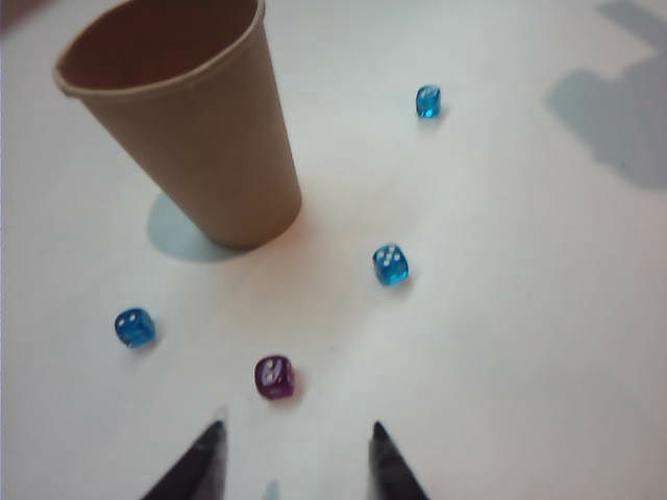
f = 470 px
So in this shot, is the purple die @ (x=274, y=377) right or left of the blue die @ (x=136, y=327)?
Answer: right
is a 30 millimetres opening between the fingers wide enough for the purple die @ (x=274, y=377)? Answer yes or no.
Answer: yes
